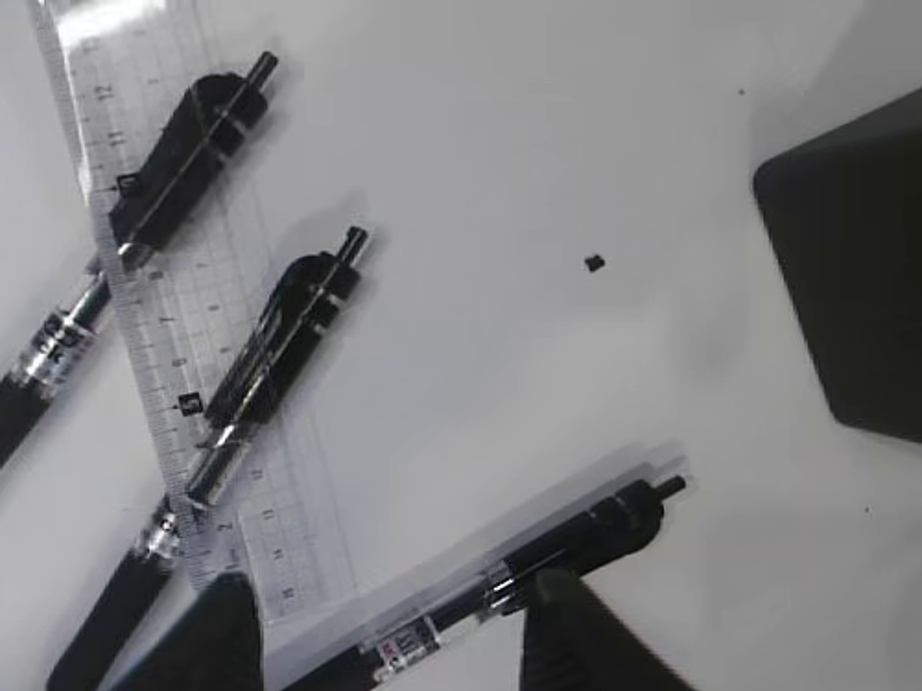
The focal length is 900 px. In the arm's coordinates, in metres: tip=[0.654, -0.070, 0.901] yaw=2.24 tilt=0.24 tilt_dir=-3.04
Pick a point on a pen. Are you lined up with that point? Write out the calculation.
Pen: at (224, 105)
Going straight down, the gripper lands at: (324, 415)
Error right in the picture ≈ -0.021 m
Error up in the picture ≈ 0.072 m
Picture right, in the arm's axes = (cos(yaw), sin(yaw)) = (cos(2.24), sin(2.24)) = (-0.620, 0.784)
Picture up, in the arm's axes = (-sin(yaw), cos(yaw)) = (-0.784, -0.620)
Move = error right × picture right + error up × picture up = -0.021 × (-0.620, 0.784) + 0.072 × (-0.784, -0.620) = (-0.043, -0.061) m
New position = tip + move = (0.654, -0.070) + (-0.043, -0.061) = (0.611, -0.131) m
Distance to move = √((-0.043)² + (-0.061)²) = 0.075 m
Lined up (within 0.02 m)? 0.075 ≥ 0.02, so no
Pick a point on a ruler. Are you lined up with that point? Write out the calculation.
Ruler: at (126, 59)
Going straight down, the gripper lands at: (324, 415)
Error right in the picture ≈ -0.043 m
Error up in the picture ≈ 0.083 m
Picture right, in the arm's axes = (cos(yaw), sin(yaw)) = (cos(2.24), sin(2.24)) = (-0.620, 0.784)
Picture up, in the arm's axes = (-sin(yaw), cos(yaw)) = (-0.784, -0.620)
Move = error right × picture right + error up × picture up = -0.043 × (-0.620, 0.784) + 0.083 × (-0.784, -0.620) = (-0.038, -0.085) m
New position = tip + move = (0.654, -0.070) + (-0.038, -0.085) = (0.616, -0.155) m
Distance to move = √((-0.038)² + (-0.085)²) = 0.093 m
Lined up (within 0.02 m)? 0.093 ≥ 0.02, so no
